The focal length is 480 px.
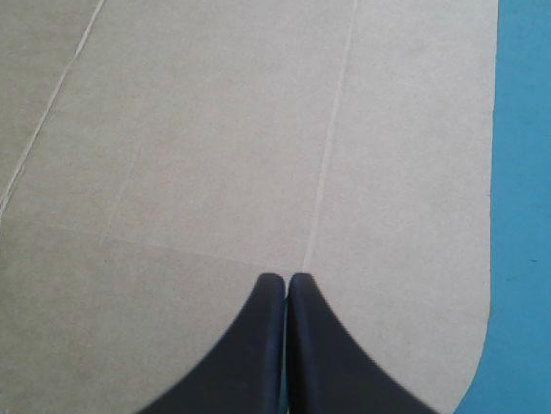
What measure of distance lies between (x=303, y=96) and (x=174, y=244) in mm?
127

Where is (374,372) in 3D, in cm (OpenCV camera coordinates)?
(1.6, 2.7, 7.9)

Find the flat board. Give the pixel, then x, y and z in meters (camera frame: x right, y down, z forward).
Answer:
(262, 118), at (-0.008, -0.057, 0.305)

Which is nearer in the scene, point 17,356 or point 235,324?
point 235,324

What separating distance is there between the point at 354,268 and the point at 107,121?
180mm

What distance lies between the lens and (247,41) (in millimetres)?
327

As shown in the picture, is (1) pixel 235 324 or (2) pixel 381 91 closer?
(1) pixel 235 324

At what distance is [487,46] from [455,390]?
0.22 metres

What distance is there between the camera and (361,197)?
283mm

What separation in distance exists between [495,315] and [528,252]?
42mm

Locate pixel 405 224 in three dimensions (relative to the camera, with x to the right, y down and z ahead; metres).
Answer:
(0.076, 0.010, 0.277)

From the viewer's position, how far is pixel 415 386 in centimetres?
24.7

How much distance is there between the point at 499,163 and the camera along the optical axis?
0.29 meters

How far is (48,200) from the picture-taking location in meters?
0.29

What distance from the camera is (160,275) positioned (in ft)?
0.88

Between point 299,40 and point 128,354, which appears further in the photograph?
point 299,40

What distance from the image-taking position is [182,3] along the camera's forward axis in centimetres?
34.0

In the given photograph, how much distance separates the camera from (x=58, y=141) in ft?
0.99
